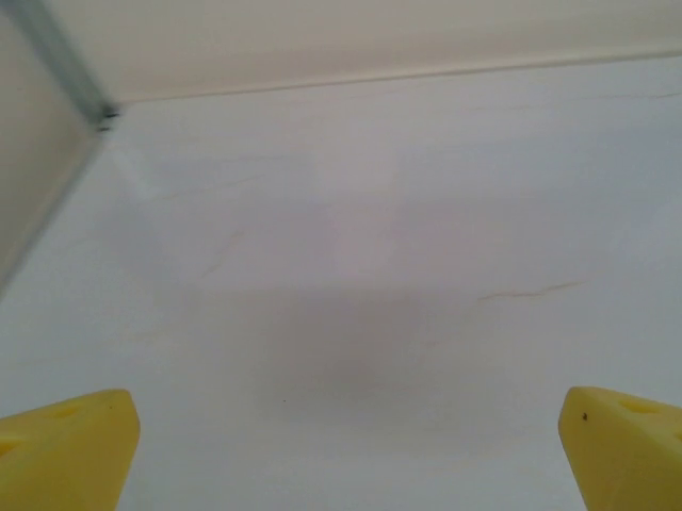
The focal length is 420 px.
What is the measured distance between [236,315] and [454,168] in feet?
0.759

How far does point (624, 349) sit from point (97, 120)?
2.082ft

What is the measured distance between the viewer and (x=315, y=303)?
0.315 m

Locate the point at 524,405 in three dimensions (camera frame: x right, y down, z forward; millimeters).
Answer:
(110, 91, 251)

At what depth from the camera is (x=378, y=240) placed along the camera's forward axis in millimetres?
344

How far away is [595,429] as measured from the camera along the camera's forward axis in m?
0.087

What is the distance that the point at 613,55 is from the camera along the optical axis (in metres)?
0.461

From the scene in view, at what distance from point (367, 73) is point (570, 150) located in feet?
0.820

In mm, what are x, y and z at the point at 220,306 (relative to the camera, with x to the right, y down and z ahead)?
(-94, 40, 325)

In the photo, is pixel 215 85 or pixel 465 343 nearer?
pixel 465 343

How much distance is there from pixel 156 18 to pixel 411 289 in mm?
426

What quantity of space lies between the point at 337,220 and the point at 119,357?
200mm

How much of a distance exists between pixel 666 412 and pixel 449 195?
297 mm

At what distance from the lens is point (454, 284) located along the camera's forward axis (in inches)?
12.14

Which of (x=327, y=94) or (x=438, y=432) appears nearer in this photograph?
(x=438, y=432)

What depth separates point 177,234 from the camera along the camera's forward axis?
1.246 feet

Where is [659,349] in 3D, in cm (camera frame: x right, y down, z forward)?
(19.9, 5.9, 26.0)

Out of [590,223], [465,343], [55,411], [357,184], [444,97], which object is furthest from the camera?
[444,97]

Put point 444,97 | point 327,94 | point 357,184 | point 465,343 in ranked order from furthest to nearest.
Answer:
point 327,94
point 444,97
point 357,184
point 465,343

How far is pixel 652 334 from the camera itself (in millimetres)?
266

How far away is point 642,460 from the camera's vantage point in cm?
7.3

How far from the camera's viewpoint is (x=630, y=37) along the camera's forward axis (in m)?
0.454

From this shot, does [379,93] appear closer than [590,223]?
No
